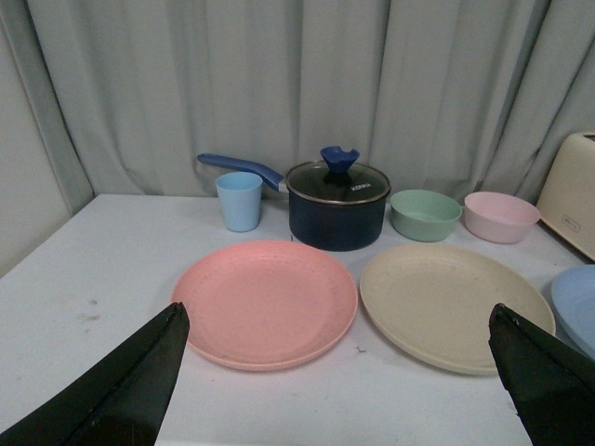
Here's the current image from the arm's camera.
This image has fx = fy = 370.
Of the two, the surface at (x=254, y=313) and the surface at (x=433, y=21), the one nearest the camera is the surface at (x=254, y=313).
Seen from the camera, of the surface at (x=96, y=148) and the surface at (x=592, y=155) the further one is the surface at (x=96, y=148).
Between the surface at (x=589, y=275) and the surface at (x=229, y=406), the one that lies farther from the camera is the surface at (x=589, y=275).
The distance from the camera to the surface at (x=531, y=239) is 62.4 cm.
